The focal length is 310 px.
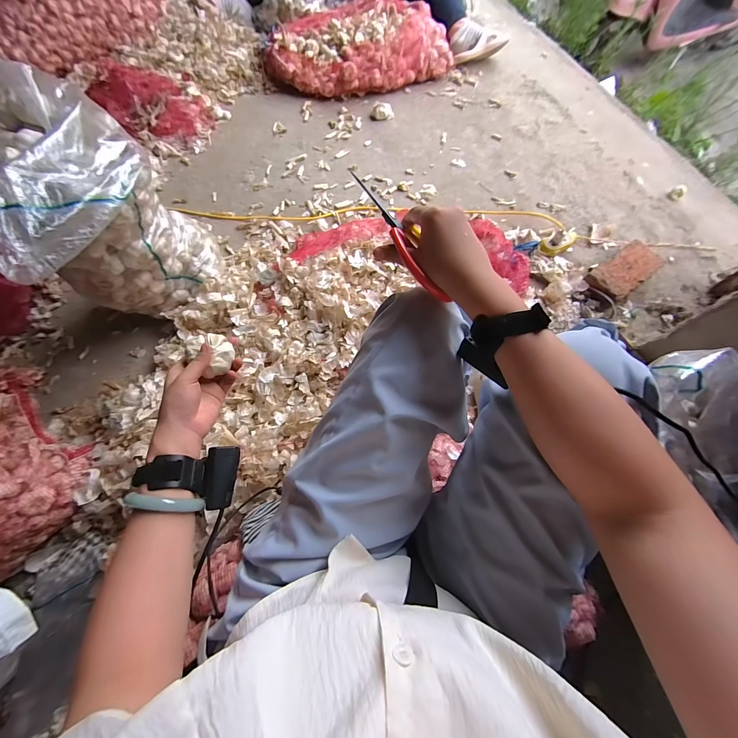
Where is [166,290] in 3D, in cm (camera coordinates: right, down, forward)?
(-50.4, -19.6, 78.3)

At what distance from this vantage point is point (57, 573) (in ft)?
2.030

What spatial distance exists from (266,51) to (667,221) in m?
1.533

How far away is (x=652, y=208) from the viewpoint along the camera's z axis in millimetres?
981

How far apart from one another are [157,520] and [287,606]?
15.4 centimetres

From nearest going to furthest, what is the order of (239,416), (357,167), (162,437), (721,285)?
(162,437) < (239,416) < (721,285) < (357,167)

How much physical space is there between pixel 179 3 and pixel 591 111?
5.535 ft

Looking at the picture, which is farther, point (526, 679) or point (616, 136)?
point (616, 136)

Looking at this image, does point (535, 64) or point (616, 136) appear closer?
point (616, 136)

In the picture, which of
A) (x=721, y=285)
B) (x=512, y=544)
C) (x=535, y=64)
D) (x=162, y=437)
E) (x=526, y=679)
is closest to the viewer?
(x=526, y=679)

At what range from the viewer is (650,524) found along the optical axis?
8.55 inches

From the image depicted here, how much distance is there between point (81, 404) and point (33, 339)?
0.861 ft

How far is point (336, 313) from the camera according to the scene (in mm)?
789

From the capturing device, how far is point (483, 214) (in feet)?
3.292

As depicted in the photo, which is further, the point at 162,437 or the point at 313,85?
the point at 313,85

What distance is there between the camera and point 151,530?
308 mm

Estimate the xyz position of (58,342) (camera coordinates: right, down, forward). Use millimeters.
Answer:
(-851, -72, 864)

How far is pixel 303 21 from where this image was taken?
1282 millimetres

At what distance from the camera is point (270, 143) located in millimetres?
1152

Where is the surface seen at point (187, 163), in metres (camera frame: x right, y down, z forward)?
(-0.648, -0.734, 1.126)

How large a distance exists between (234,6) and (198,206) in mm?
1015

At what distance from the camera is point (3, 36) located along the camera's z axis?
3.704ft

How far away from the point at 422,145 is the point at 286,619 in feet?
4.494
